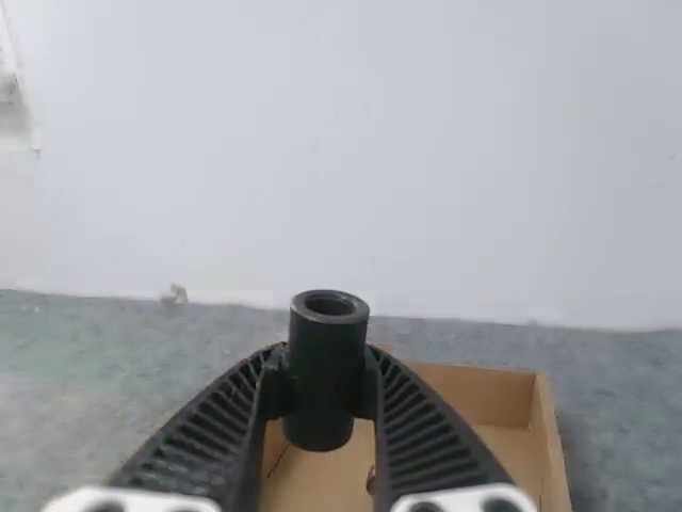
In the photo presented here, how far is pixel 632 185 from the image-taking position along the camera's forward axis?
0.394 m

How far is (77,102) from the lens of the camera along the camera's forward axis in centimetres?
50.7

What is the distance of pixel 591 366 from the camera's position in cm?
37.5

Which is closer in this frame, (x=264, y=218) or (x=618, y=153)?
(x=618, y=153)

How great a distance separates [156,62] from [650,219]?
1.532 ft

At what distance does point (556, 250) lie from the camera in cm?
42.8

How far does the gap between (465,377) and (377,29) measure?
0.285m

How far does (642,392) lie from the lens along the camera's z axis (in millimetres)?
340

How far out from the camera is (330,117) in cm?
44.6

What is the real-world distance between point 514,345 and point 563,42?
247 mm

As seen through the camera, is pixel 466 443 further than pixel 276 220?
No

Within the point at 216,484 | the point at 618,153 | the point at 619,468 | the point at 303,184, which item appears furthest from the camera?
the point at 303,184

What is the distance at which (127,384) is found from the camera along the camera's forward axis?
0.407 metres

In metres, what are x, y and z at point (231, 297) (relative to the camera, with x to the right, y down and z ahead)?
(-0.138, 0.047, 0.557)

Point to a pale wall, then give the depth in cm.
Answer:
(341, 128), 44.9 cm

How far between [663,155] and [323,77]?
287 mm

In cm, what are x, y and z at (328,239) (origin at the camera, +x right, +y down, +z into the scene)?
(-2.3, -1.8, 49.6)

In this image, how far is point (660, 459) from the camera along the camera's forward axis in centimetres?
28.2
